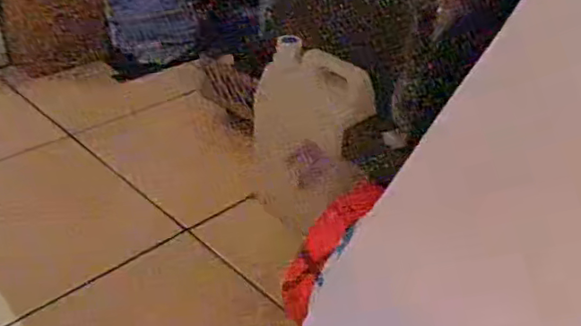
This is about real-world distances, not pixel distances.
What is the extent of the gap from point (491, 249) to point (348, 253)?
0.171m

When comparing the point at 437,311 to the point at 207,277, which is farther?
the point at 207,277

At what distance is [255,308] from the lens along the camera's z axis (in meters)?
1.017

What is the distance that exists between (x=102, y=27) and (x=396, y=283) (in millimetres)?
563

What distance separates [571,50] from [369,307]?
1.233ft

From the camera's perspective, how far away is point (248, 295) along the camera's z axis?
1.007 metres

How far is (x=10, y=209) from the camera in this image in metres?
0.935

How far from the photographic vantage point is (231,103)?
107.0 centimetres

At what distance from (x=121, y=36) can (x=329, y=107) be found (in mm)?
370

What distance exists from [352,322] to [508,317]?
171 mm

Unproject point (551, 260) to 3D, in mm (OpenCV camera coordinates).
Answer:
(283, 106, 638)

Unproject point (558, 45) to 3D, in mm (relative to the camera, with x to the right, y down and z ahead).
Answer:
(308, -136, 678)

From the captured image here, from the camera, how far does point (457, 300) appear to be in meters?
0.615

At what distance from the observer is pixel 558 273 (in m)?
0.633

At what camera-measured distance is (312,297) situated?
22.23 inches

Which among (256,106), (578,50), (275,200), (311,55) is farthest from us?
(275,200)

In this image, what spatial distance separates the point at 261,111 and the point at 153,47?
20.5 cm

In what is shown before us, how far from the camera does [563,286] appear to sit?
0.627 m

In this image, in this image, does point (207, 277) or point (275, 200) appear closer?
point (207, 277)

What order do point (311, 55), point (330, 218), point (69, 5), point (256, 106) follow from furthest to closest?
point (256, 106)
point (311, 55)
point (69, 5)
point (330, 218)

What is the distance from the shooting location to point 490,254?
0.640 m

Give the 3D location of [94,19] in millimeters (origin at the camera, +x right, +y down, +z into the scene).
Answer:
(-279, -205, 838)

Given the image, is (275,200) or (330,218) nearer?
(330,218)
